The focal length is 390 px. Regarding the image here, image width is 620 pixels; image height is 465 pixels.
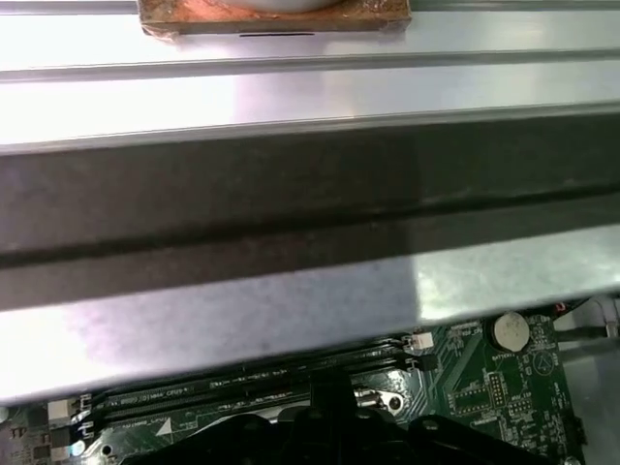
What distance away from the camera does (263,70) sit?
0.222 metres

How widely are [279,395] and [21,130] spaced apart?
18.2 centimetres

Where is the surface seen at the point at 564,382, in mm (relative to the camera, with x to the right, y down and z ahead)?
(134, 76, 199)

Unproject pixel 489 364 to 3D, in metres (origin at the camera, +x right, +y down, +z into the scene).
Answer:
(0.092, 0.065, 0.193)

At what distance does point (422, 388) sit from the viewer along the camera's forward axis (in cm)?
18.4

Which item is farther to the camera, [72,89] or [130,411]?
[72,89]

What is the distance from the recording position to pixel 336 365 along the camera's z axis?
0.175m

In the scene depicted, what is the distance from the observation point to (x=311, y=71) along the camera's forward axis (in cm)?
22.7

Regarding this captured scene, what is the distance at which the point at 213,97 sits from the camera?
21.3 cm

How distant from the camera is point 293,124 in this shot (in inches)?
8.64

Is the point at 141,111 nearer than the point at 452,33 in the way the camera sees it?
Yes

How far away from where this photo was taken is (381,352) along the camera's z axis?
6.84 inches

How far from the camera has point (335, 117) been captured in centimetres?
22.5

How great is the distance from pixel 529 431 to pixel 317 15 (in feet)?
0.827

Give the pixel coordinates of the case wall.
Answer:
(292,321)

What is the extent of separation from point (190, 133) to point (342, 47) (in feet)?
0.345

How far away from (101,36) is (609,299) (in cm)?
33.2
